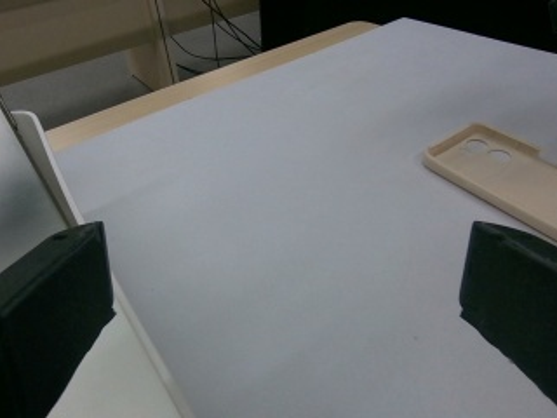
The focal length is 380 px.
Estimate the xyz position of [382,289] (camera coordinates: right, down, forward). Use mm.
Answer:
(67, 52, 248)

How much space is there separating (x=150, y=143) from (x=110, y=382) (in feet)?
0.812

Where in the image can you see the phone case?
(536,187)

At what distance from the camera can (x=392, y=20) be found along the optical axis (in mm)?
1252

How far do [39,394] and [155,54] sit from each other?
1859mm

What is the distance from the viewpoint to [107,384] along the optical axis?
0.204 m

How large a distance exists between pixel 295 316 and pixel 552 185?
0.241 metres

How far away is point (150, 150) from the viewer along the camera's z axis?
376mm

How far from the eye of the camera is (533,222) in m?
0.283

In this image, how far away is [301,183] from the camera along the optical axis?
330 mm

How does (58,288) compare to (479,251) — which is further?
(479,251)

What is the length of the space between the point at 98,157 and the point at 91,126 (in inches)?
4.70

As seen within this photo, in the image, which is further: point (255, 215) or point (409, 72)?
point (409, 72)

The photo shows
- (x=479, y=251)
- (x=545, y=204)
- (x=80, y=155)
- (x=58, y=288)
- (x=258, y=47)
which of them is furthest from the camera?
(x=258, y=47)

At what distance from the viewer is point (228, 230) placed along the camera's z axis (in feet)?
0.952

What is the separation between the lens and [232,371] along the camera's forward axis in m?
0.209

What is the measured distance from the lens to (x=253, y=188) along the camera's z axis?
1.070 ft

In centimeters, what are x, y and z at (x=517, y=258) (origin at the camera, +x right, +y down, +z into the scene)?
(4.8, 1.0, 7.9)
